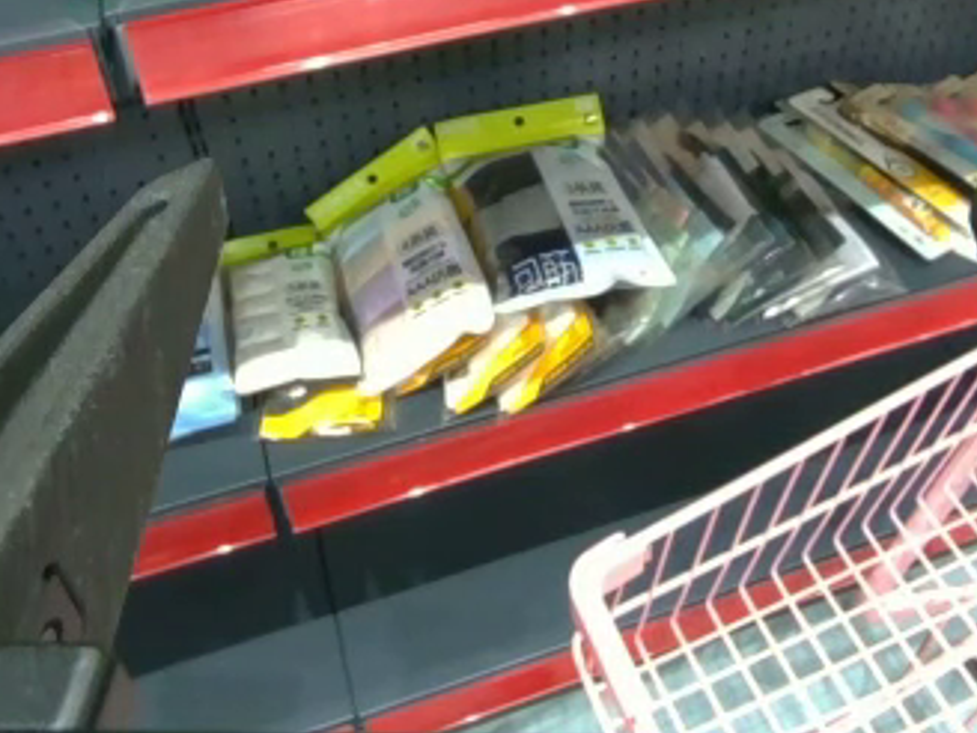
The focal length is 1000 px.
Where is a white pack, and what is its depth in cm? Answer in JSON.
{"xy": [293, 347], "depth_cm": 78.5}
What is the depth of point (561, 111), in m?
0.922
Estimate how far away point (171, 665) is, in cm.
102.7
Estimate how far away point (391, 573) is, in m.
1.053
